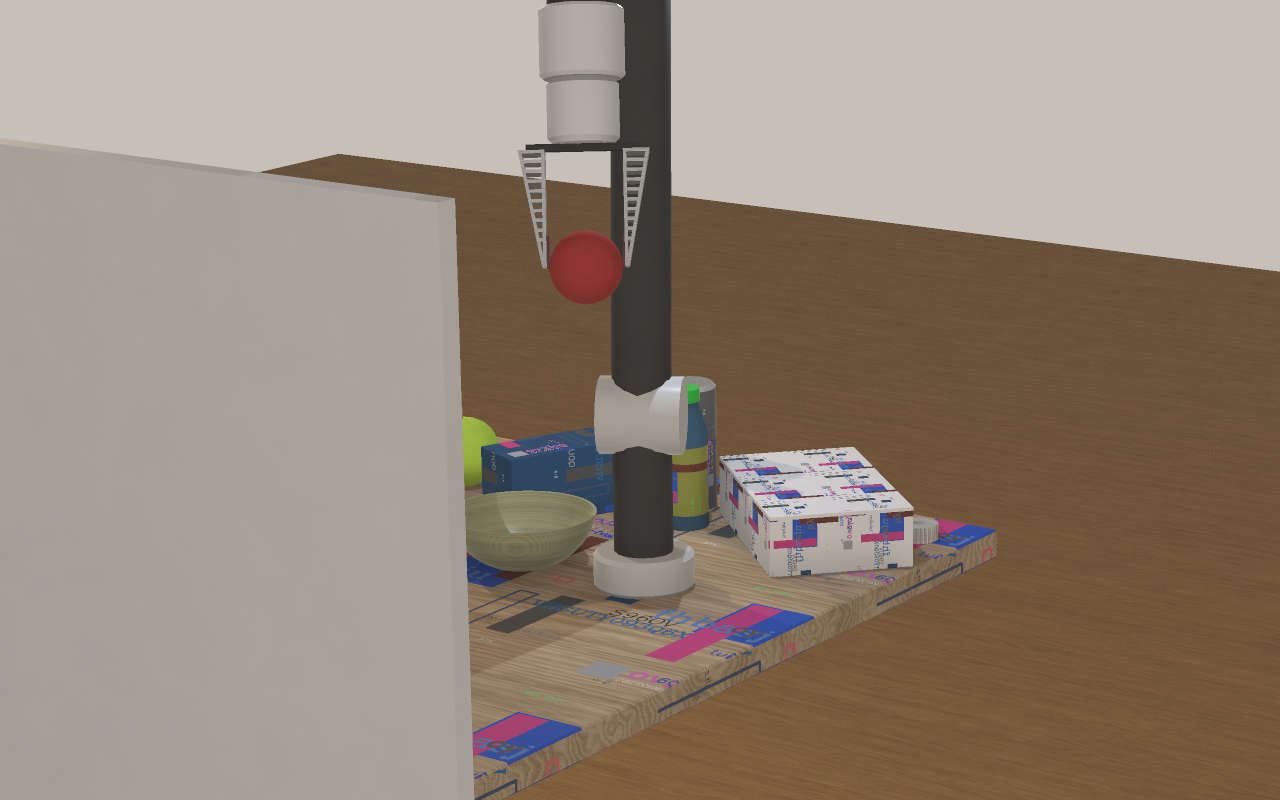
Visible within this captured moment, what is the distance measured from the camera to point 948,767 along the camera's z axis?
15.351ft

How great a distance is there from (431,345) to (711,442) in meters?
0.837

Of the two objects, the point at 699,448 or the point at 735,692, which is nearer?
the point at 699,448

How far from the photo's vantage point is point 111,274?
267.2 centimetres

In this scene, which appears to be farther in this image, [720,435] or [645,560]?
[720,435]

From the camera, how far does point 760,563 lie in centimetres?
312.3

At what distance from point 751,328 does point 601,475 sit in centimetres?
405.3

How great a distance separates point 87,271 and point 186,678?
350 mm

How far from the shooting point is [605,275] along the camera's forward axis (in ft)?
8.645

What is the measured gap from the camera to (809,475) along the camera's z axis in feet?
10.513

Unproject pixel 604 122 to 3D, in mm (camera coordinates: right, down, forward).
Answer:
(-29, -226, 2643)

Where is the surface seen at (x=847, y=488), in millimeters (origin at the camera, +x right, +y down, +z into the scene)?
(202, 86, 3158)

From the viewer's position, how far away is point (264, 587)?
264.3 centimetres

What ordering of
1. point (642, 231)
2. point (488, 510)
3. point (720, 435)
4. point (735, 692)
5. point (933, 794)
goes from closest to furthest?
1. point (642, 231)
2. point (488, 510)
3. point (933, 794)
4. point (735, 692)
5. point (720, 435)

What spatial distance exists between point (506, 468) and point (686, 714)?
173.2cm

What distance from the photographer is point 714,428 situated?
10.756 feet

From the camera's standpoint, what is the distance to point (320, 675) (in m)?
2.626
